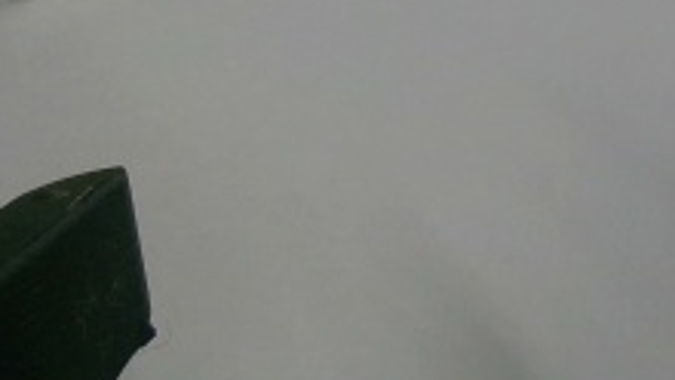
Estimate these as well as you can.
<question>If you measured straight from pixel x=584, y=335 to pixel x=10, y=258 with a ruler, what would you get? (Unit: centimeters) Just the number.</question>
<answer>13.8</answer>
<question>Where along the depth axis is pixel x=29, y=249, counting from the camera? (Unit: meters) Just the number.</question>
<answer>0.072</answer>
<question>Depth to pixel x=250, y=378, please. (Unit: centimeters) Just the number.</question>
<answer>17.9</answer>
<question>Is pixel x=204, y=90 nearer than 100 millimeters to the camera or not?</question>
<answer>no</answer>
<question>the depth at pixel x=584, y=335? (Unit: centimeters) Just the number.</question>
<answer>16.5</answer>
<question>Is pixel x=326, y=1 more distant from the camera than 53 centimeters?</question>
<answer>no</answer>
